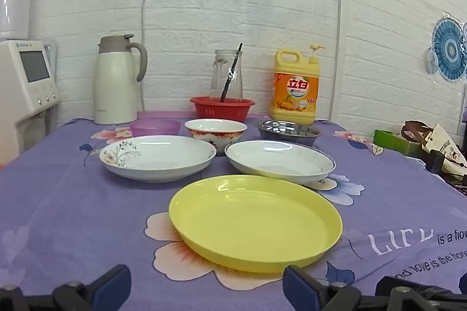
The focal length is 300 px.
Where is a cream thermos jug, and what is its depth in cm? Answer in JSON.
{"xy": [117, 80], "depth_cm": 72.2}
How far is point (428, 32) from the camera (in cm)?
86.9
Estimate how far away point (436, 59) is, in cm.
92.7
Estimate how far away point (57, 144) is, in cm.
57.1
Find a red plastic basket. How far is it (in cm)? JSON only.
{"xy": [222, 108], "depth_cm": 74.6}
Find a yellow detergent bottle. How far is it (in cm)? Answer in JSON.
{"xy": [295, 88], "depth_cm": 82.2}
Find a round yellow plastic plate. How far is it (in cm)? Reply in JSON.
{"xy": [255, 222], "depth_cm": 31.1}
